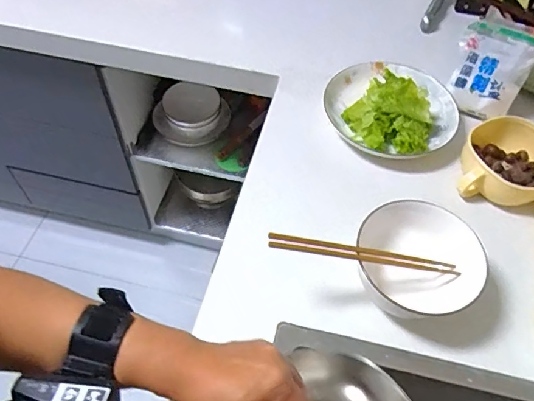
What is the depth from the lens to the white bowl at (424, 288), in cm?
52.5
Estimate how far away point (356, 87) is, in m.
0.625
